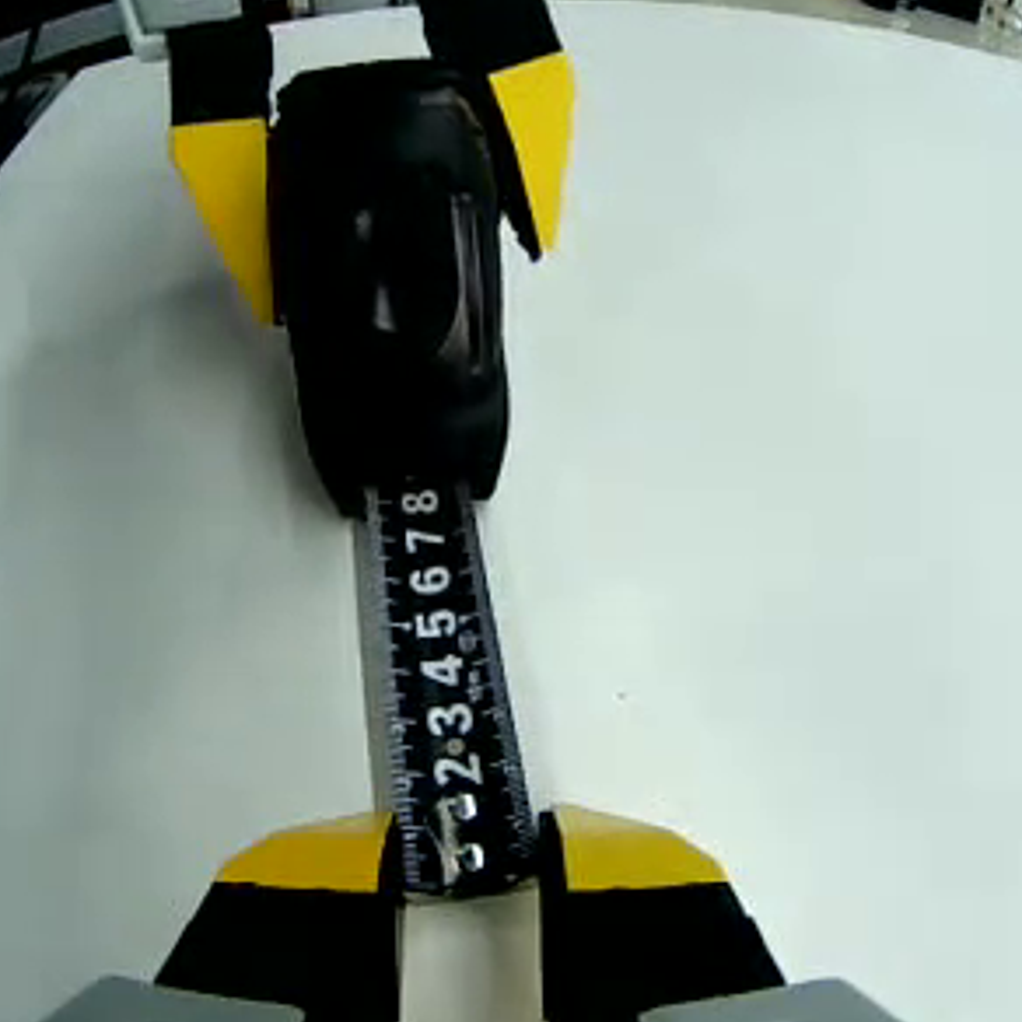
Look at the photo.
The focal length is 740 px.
Input: Judging by the image, how wide do you think the numbered blade is? In cm, please.
Output: about 2.3 centimetres
Input: I'd like the distance from the camera to the numbered blade. In cm, please.
Output: about 12.9 centimetres
